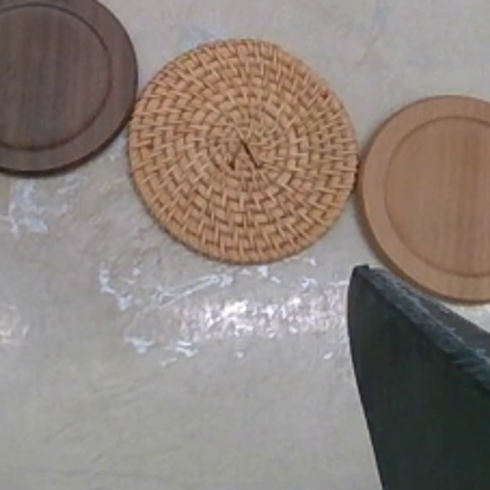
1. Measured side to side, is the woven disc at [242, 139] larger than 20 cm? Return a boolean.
false
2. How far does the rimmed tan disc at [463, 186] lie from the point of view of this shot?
~35.7 cm
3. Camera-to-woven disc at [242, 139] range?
~36.1 cm
